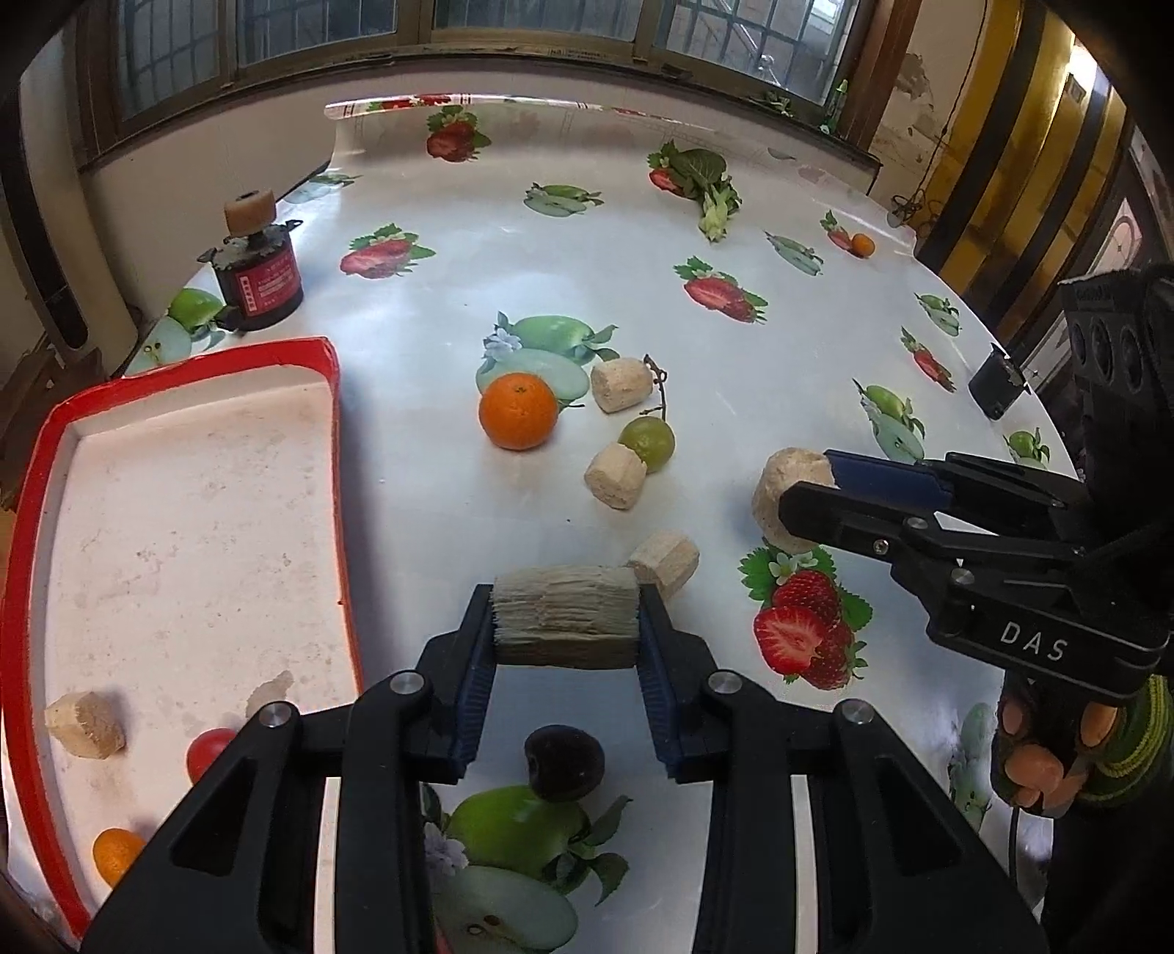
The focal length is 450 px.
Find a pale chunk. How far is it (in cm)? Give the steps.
Pixel: (564, 616)
Edges: (495, 617), (636, 617)
Size in the image = 636 − 495 = 141 px
True size ≈ 3.6 cm
Depth = focal length × true size ÷ size in the image = 450 × 3.6 ÷ 141 = 11.5 cm
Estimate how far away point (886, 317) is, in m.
0.39
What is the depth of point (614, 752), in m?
0.15
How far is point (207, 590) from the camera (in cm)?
14.5
